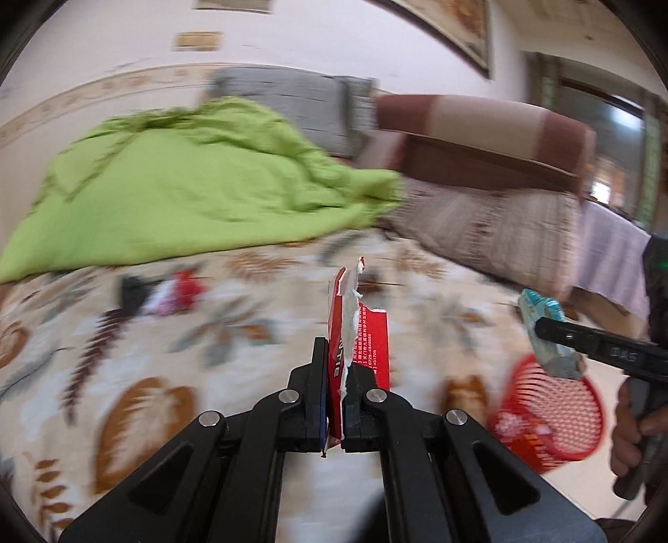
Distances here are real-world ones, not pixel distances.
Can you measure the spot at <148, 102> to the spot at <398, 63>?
My estimate is 1242 mm.
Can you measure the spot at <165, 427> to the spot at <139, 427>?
My estimate is 32 mm.
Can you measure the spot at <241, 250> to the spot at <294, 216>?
My estimate is 172 mm.
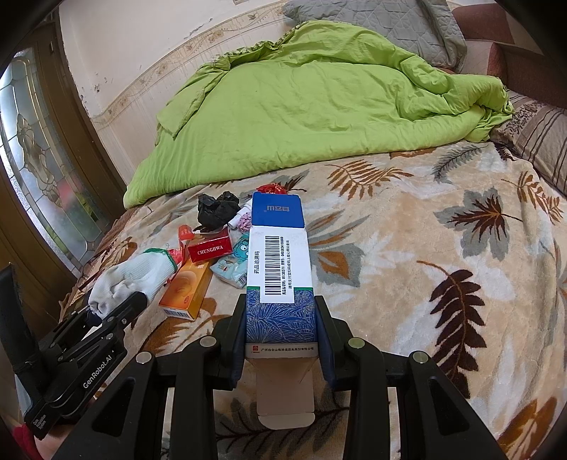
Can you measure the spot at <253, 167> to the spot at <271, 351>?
My estimate is 455 mm.
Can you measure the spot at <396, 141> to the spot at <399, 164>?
My estimate is 79 mm.
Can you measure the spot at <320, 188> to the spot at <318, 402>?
My estimate is 315 mm.
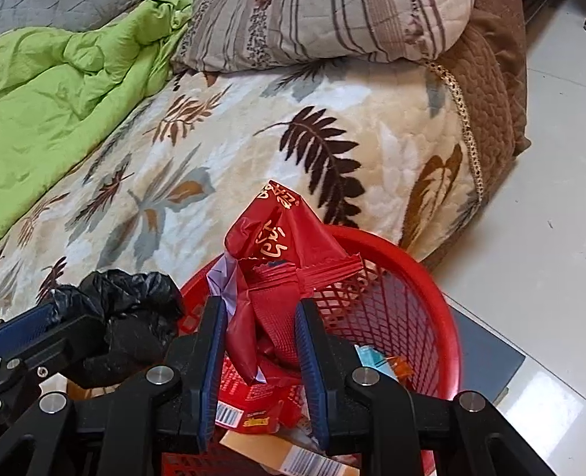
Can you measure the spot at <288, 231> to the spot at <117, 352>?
My estimate is 95 mm.
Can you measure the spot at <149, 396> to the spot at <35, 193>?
My estimate is 742 mm.
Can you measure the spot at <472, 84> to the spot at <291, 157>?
My estimate is 224 mm.
